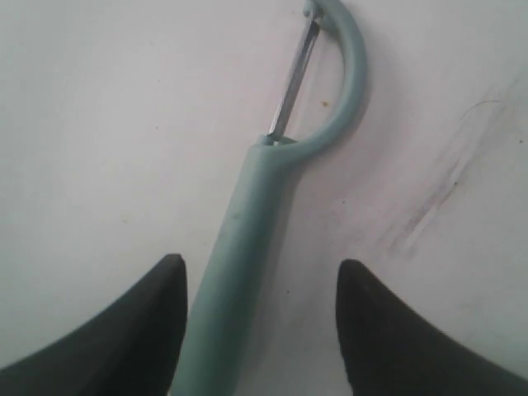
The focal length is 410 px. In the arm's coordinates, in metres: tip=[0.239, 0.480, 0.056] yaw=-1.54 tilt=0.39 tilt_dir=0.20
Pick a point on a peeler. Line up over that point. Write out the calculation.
Peeler: pixel (245, 248)
Going straight down, the gripper lands at: (265, 267)
Gap right in the image ≈ -0.007 m
Gap up in the image ≈ 0.007 m
Image right, in the arm's axes = (cos(yaw), sin(yaw)) = (cos(-1.54), sin(-1.54)) = (0.031, -1.000)
Image up, in the arm's axes = (-sin(yaw), cos(yaw)) = (1.000, 0.031)
Move = gap right × image right + gap up × image up = -0.007 × (0.031, -1.000) + 0.007 × (1.000, 0.031) = (0.007, 0.007) m
New position = tip + move = (0.239, 0.480) + (0.007, 0.007) = (0.246, 0.487) m
Length of the move = √(0.007² + 0.007²) = 0.010 m
Already lined up (within 0.02 m)? 0.010 < 0.02, so yes
